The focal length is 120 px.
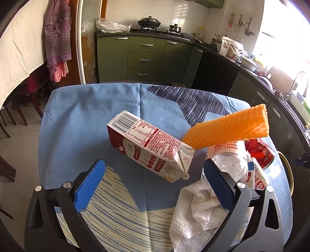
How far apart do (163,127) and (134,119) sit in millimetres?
84

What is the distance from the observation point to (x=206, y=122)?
173 mm

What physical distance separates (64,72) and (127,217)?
117.1 cm

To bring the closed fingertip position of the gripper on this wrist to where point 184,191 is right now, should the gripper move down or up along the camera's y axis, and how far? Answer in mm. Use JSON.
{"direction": "down", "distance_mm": 54}

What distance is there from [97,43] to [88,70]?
41.6 centimetres

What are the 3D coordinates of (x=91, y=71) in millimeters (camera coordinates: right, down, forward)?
(-715, -632, 1111)

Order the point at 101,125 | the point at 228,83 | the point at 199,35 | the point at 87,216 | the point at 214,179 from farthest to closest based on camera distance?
the point at 199,35, the point at 228,83, the point at 101,125, the point at 87,216, the point at 214,179

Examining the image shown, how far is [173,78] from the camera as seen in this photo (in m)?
1.73

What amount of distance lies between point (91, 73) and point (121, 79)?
501mm

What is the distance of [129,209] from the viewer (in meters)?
0.12

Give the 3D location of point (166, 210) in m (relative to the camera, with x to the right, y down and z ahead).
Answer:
(0.017, 0.111, 0.129)

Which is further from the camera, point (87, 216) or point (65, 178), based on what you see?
point (65, 178)

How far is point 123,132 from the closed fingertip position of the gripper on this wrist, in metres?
0.05

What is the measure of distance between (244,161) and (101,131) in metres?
0.23

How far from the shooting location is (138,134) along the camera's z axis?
0.14 metres

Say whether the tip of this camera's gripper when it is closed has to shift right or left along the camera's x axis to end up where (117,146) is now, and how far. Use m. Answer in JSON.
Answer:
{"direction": "left", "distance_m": 0.055}

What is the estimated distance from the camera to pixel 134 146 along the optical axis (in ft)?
0.46

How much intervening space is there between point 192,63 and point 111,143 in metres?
1.64

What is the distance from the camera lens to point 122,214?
118mm

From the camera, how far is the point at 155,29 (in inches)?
50.38

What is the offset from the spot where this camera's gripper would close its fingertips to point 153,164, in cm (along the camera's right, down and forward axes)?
(-0.1, 1.3, 1.8)

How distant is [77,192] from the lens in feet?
0.19

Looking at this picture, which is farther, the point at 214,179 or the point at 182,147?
the point at 182,147

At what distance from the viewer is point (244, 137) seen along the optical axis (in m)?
0.11

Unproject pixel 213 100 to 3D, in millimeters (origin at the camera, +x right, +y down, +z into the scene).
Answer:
(164, -73, 294)

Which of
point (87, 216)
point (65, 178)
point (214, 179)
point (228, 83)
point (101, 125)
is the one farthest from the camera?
point (228, 83)

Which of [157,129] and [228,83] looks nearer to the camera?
[157,129]
